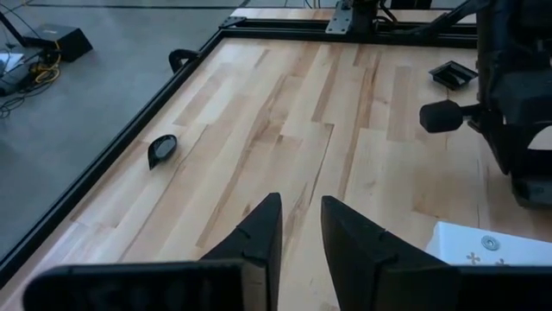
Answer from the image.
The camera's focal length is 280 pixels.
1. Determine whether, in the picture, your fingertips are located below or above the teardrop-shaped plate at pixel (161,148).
below
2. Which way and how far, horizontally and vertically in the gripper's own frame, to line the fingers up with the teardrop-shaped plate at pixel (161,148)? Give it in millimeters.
216 millimeters left; 95 millimeters down
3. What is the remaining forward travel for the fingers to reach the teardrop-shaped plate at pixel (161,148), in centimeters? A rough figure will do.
around 37 centimeters
